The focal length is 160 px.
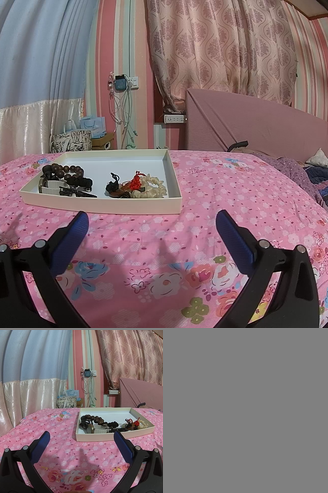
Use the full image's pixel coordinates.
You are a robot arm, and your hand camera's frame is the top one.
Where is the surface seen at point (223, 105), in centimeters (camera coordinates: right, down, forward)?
(43.4, -42.2, 101.8)

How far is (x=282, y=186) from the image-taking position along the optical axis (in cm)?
31.2

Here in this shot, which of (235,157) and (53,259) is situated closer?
(53,259)

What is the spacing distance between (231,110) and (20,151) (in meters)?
1.334

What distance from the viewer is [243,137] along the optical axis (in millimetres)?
1061

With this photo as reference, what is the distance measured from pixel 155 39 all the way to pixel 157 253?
116.0 centimetres

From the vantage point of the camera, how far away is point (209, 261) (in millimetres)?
160

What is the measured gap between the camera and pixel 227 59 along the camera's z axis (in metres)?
0.940

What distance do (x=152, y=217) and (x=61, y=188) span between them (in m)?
0.182

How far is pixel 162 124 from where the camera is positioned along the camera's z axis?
1145mm

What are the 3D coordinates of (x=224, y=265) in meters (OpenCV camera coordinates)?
(0.076, 0.122, 0.150)

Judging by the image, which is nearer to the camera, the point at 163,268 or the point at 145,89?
the point at 163,268

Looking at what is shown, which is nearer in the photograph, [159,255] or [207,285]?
[207,285]

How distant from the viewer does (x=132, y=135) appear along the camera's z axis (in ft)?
3.770

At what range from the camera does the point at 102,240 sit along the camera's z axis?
18.5 centimetres

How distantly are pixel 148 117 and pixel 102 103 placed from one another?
15.00 inches

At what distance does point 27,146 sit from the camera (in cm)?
52.5
